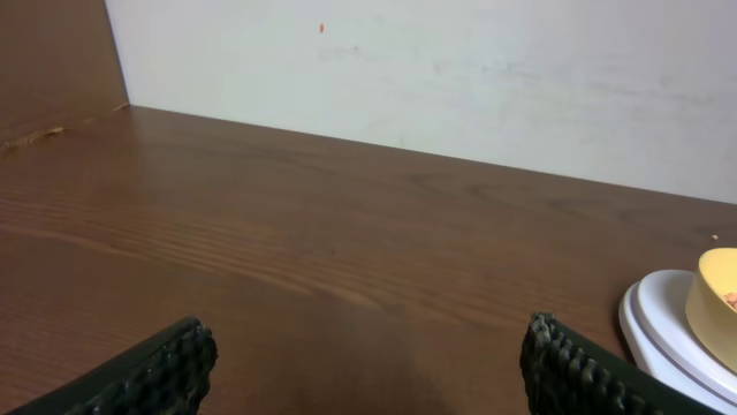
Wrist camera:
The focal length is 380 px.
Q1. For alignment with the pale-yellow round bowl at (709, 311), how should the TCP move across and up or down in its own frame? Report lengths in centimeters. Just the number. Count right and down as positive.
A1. [23.7, 10.6]

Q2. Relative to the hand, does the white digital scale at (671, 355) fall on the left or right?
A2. right

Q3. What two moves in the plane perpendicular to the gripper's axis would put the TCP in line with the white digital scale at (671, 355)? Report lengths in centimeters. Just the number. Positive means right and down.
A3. [22.0, 14.3]

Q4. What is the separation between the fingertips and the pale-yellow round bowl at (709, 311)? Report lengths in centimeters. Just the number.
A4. 29.0

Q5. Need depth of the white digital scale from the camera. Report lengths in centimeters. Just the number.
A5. 27.0

